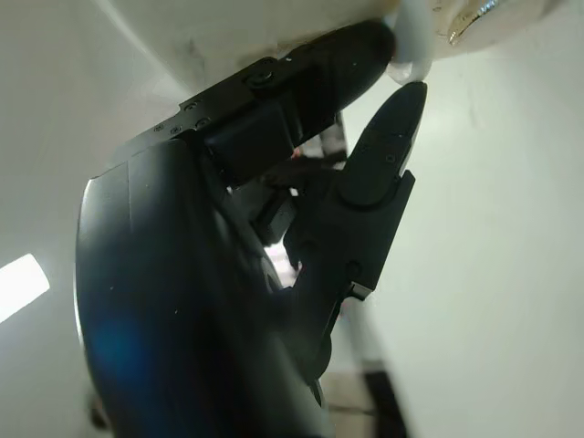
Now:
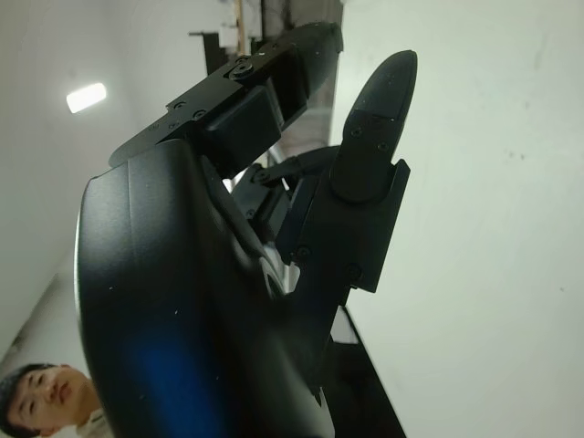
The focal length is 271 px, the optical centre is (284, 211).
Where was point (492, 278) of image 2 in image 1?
[476, 408]
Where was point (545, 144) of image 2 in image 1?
[467, 249]
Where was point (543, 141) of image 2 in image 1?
[464, 246]
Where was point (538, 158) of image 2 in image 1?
[467, 264]
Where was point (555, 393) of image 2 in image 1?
out of view
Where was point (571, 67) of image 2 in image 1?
[460, 167]
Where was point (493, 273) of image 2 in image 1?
[474, 401]
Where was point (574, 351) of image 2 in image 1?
out of view
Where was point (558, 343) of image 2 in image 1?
out of view
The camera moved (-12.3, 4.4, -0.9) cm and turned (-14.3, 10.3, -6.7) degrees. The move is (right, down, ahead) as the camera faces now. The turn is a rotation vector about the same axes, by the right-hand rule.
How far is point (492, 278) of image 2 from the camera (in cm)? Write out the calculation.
Match in image 1: (476, 408)
Lens distortion: small
Corrected for the turn = (476, 408) rotated by (14.3, -10.3, 6.7) degrees = (377, 321)
Disparity in x = 377 - 492 = -115 px
Pixels from centre = 377 - 284 = 93 px
Depth = (focal length * move right - pixels from centre * move ahead) / disparity = (271 * (-12.3) - 93 * (-0.9)) / (-115) = (-3333.3 - (-83.7)) / (-115) = -3249.6 / (-115) = 28.3 cm
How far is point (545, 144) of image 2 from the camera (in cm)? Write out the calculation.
Match in image 1: (467, 249)
Lens distortion: small
Corrected for the turn = (467, 249) rotated by (14.3, -10.3, 6.7) degrees = (400, 197)
Disparity in x = 400 - 545 = -145 px
Pixels from centre = 400 - 284 = 116 px
Depth = (focal length * move right - pixels from centre * move ahead) / disparity = (271 * (-12.3) - 116 * (-0.9)) / (-145) = (-3333.3 - (-104.4)) / (-145) = -3228.9 / (-145) = 22.3 cm
